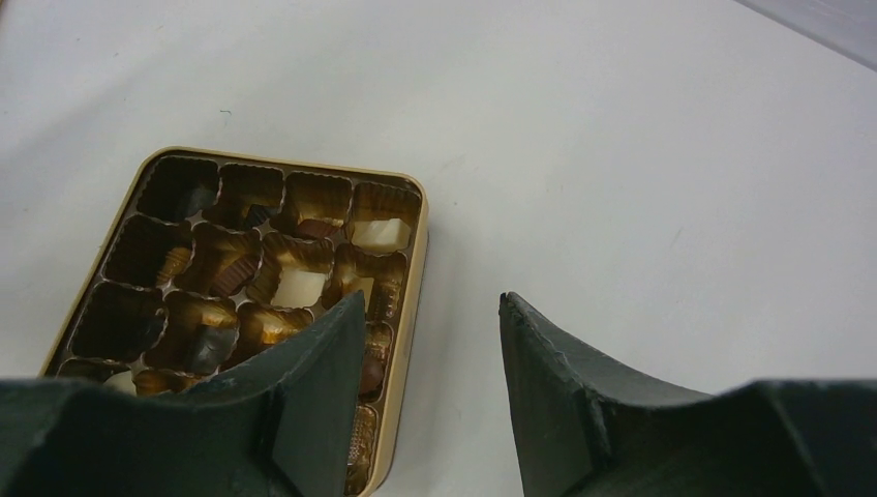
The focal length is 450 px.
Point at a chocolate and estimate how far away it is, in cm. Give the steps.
Position in the image: (236, 274)
Endpoints: (215, 295), (255, 256)
Size in the image = sqrt((255 - 215)**2 + (295 - 256)**2) = 56 px
Physical size ~ 3.2 cm
Depth = focal length * physical size / size in the image = 450 * 3.2 / 56 = 25.7 cm
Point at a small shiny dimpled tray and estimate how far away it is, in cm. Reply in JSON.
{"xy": [250, 237], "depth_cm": 26.5}
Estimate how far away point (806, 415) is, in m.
0.033
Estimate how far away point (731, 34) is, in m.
0.397
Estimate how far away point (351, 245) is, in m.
0.261
